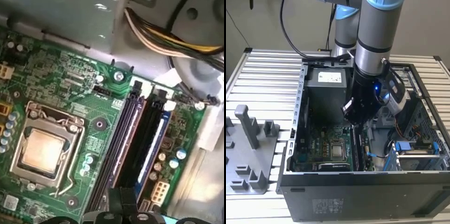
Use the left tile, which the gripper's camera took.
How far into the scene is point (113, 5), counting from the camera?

0.096 m

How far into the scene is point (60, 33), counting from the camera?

0.218 m

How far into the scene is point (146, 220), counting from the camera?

0.120 m

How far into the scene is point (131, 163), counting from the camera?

0.225 m

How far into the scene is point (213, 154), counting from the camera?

0.258 m

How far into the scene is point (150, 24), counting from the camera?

0.220 m

